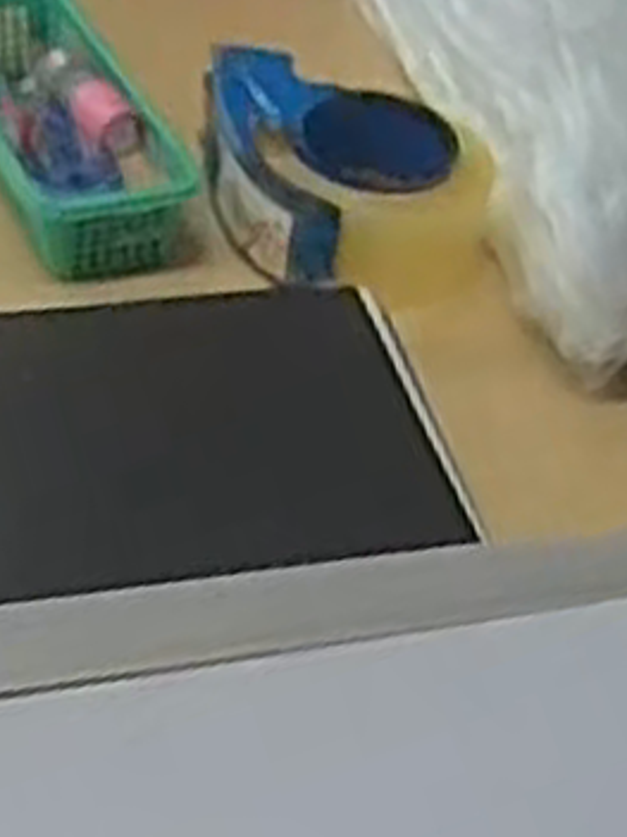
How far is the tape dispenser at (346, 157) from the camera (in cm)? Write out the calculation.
Opposite edges: (203, 170), (491, 170)
Actual size ≈ 14.0 cm
Size in pixels = 491 - 203 = 288 px
Focal length ≈ 1720 px
Distance = focal length * actual size / size in pixels = 1720 * 14.0 / 288 = 83.6 cm
